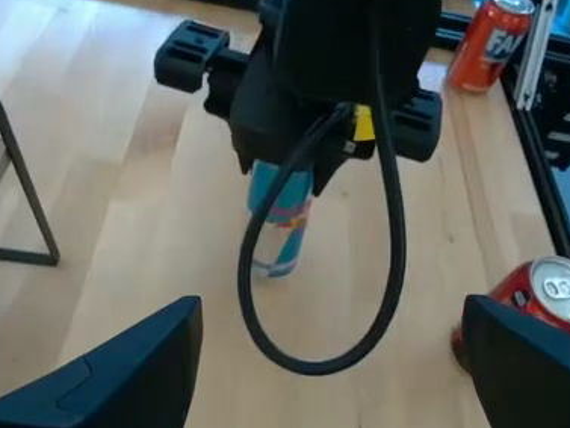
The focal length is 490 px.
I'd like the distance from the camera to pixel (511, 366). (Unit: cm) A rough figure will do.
8 cm, roughly.
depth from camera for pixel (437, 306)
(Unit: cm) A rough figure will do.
It's about 46 cm away.
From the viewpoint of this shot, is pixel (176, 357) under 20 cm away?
yep
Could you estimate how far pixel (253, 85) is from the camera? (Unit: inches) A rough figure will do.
10 in.
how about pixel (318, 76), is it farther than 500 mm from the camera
nope
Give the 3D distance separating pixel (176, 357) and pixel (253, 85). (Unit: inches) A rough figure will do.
8 in or so.
